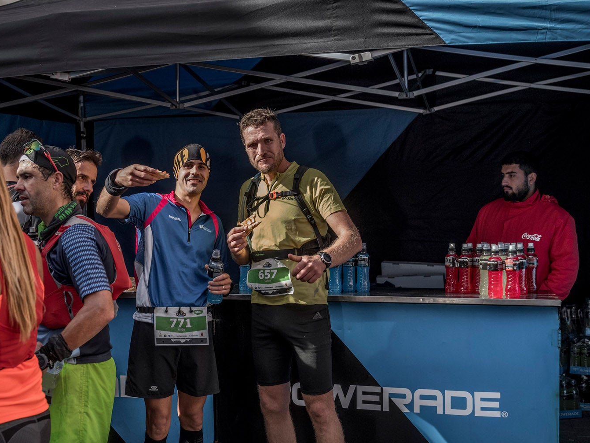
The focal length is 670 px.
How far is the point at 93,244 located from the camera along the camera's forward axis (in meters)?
2.53

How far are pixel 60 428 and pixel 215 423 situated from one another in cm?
153

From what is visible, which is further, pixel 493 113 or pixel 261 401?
pixel 493 113

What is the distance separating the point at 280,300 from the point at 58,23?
183cm

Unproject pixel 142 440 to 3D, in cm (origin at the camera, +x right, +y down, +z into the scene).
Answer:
(-95, 137, 412)

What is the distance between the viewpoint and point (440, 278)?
5.25m

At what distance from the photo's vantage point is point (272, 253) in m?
3.52

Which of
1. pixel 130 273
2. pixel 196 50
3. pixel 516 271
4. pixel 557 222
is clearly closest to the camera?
pixel 196 50

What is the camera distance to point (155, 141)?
6.19m

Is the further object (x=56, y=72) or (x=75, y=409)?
(x=56, y=72)

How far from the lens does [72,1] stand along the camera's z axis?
12.5 feet

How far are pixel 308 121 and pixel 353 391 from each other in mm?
2720

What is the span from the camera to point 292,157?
236 inches

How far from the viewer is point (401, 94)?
4.71 metres

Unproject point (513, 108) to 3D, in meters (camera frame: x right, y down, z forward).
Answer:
(1.80, -0.93, 5.71)

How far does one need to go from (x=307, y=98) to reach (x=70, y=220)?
360 centimetres

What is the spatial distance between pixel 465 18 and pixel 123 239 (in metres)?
4.12

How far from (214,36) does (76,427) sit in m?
1.90

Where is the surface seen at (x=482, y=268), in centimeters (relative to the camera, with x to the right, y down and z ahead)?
(109, 28, 403)

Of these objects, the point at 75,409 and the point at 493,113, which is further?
the point at 493,113

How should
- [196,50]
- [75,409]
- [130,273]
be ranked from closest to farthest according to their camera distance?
[75,409]
[196,50]
[130,273]

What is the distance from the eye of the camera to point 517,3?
3000 millimetres

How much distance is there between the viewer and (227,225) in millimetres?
6133
